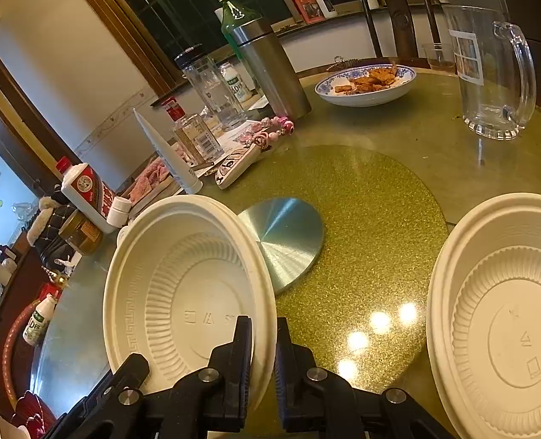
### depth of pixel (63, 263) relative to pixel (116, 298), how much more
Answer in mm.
approximately 340 millimeters

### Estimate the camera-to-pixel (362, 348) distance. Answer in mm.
approximately 146 millimeters

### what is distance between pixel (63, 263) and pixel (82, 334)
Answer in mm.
approximately 301 millimeters

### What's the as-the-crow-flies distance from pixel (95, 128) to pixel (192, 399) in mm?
approximately 2033 millimeters

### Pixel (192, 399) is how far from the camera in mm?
approximately 59 millimeters

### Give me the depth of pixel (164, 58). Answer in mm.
approximately 1354 millimeters

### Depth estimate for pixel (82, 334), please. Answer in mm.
approximately 316 millimeters

